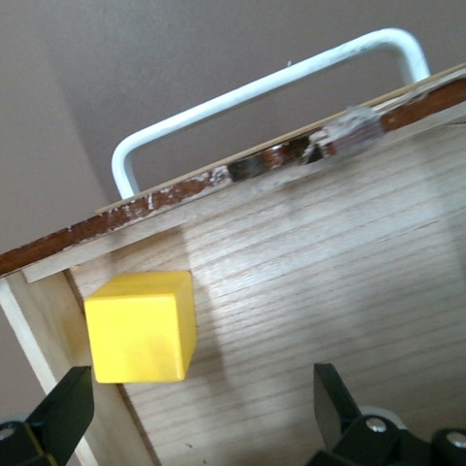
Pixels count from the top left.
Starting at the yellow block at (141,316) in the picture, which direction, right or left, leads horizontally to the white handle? right
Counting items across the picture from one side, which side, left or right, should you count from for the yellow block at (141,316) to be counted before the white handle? left
